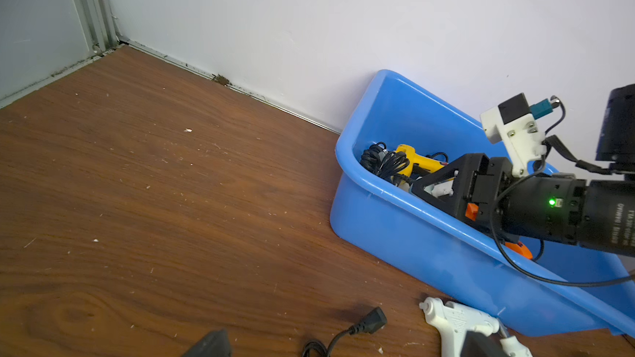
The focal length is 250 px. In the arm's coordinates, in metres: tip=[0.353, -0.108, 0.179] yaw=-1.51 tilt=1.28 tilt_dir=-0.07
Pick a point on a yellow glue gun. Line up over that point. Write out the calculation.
Yellow glue gun: pixel (418, 158)
Spot straight below the gripper: below the picture
Offset right in the picture ≈ 0.180 m
Offset up in the picture ≈ 0.302 m
Picture right, in the arm's axes = (cos(yaw), sin(yaw)) = (cos(-1.51), sin(-1.51)) = (0.061, -0.998)
Picture up, in the arm's axes = (-sin(yaw), cos(yaw)) = (0.998, 0.061)
Move = offset right * picture right + offset up * picture up = 0.180 * (0.061, -0.998) + 0.302 * (0.998, 0.061) = (0.312, -0.161) m
Goal = tip + move = (0.353, -0.108) + (0.312, -0.161) = (0.665, -0.269) m
Distance to move = sqrt(0.312^2 + (-0.161)^2) = 0.351 m
Lined up before moving (within 0.02 m)? 0.351 >= 0.02, so no
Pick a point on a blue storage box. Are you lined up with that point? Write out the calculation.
Blue storage box: pixel (426, 247)
Spot straight below the gripper: below the picture
Offset right in the picture ≈ 0.140 m
Offset up in the picture ≈ 0.124 m
Picture right, in the arm's axes = (cos(yaw), sin(yaw)) = (cos(-1.51), sin(-1.51)) = (0.061, -0.998)
Picture up, in the arm's axes = (-sin(yaw), cos(yaw)) = (0.998, 0.061)
Move = offset right * picture right + offset up * picture up = 0.140 * (0.061, -0.998) + 0.124 * (0.998, 0.061) = (0.132, -0.132) m
Goal = tip + move = (0.353, -0.108) + (0.132, -0.132) = (0.485, -0.240) m
Distance to move = sqrt(0.132^2 + (-0.132)^2) = 0.187 m
Lined up (within 0.02 m)? 0.187 >= 0.02, so no
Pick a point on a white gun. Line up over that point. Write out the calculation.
White gun: pixel (456, 331)
Spot straight below the gripper: below the picture
Offset right in the picture ≈ 0.203 m
Offset up in the picture ≈ 0.065 m
Picture right, in the arm's axes = (cos(yaw), sin(yaw)) = (cos(-1.51), sin(-1.51)) = (0.061, -0.998)
Picture up, in the arm's axes = (-sin(yaw), cos(yaw)) = (0.998, 0.061)
Move = offset right * picture right + offset up * picture up = 0.203 * (0.061, -0.998) + 0.065 * (0.998, 0.061) = (0.077, -0.199) m
Goal = tip + move = (0.353, -0.108) + (0.077, -0.199) = (0.430, -0.307) m
Distance to move = sqrt(0.077^2 + (-0.199)^2) = 0.213 m
Lined up before moving (within 0.02 m)? 0.213 >= 0.02, so no
